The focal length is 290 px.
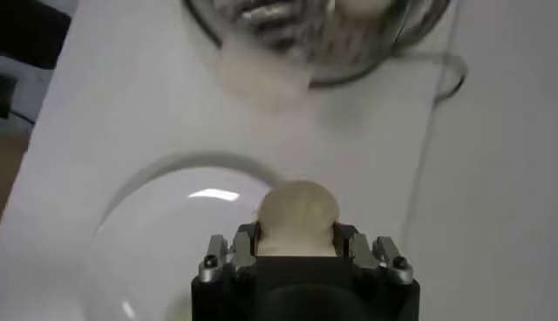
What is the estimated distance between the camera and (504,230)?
1.847 ft

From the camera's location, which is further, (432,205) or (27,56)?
(27,56)

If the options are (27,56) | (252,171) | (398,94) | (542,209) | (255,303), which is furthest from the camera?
(27,56)

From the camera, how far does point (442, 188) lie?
1.735ft

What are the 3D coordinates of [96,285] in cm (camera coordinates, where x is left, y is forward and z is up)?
(24.5, 37.7, -16.0)

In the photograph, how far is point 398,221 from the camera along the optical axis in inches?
20.19

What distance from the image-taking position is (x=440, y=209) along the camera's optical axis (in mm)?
526

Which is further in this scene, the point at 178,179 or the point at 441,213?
the point at 441,213

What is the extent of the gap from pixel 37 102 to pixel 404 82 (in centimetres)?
97.2

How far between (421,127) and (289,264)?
1.521 feet

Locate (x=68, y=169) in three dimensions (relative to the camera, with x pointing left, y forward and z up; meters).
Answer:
(0.285, 0.383, -0.008)

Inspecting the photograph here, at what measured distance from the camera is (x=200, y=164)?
16.70 inches

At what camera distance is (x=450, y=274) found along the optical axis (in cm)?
52.9

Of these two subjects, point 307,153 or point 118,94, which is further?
point 307,153

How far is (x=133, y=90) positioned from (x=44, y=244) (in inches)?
9.20

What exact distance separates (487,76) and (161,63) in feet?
1.936

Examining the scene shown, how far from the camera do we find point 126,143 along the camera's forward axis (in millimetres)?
400

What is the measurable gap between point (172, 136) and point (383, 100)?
0.354 meters

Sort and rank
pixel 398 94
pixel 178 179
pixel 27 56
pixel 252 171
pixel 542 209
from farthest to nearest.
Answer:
1. pixel 27 56
2. pixel 542 209
3. pixel 398 94
4. pixel 252 171
5. pixel 178 179

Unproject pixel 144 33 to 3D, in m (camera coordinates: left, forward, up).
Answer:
(0.196, 0.408, 0.185)

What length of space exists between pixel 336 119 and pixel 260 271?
0.372 metres

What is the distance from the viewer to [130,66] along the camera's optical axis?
0.403 meters

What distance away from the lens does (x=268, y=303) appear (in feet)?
0.413
